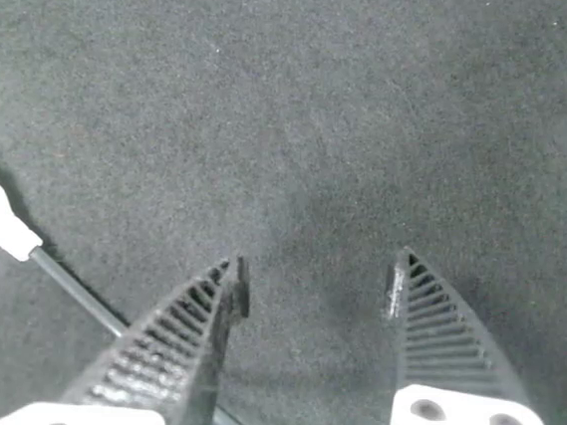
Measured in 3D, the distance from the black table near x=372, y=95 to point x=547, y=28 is 0.068 m.
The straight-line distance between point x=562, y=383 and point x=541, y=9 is 0.131 m.
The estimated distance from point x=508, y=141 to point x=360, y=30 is 0.067 m.
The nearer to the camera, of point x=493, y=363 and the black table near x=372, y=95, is point x=493, y=363.
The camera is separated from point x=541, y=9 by 0.165 m.
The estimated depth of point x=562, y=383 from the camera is 0.146 m.
